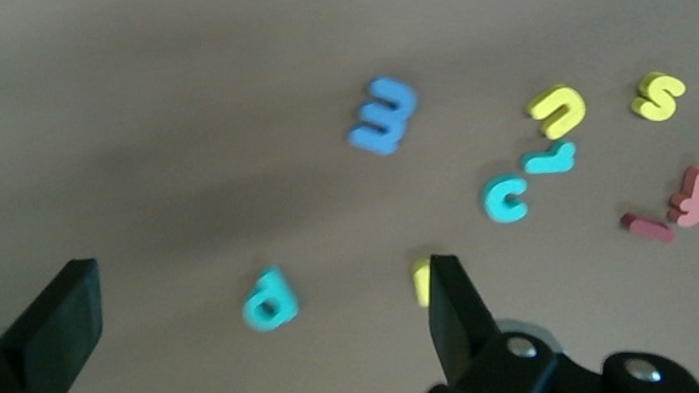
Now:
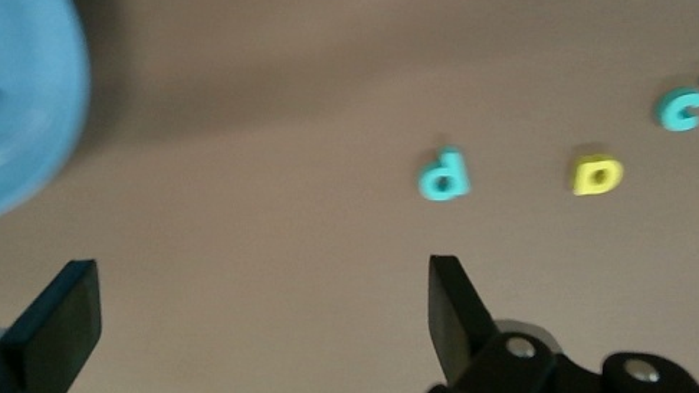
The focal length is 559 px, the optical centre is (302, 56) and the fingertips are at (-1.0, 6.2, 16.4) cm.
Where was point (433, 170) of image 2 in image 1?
[255, 295]
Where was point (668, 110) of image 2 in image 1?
[490, 201]
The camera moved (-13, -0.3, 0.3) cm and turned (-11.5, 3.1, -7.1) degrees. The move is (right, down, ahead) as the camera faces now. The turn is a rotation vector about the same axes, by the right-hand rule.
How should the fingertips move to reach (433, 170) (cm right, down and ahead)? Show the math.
Same point in image 1: (255, 295)
Lens distortion: small
Corrected for the turn = (255, 295) rotated by (11.5, -3.1, 7.1) degrees = (207, 164)
Disparity in x = 207 - 433 = -226 px
Pixels from centre = 207 - 302 = -95 px
Depth = (focal length * move right - pixels from centre * move ahead) / disparity = (559 * (-13) - (-95) * 0.3) / (-226) = (-7267 - (-28.5)) / (-226) = -7238.5 / (-226) = 32.0 cm
Right of the camera = (x - centre x) * depth / focal length = (433 - 302) * 32.0 / 559 = 7.5 cm
Down from the camera = (y - centre y) * depth / focal length = (170 - 56) * 32.0 / 559 = 6.5 cm
Offset = (right, down, depth) - fingertips = (7.5, 6.5, 32.0) - (-1.0, 6.2, 16.4) = (8.5, 0.3, 15.6) cm
Would the fingertips close on that exact spot? no
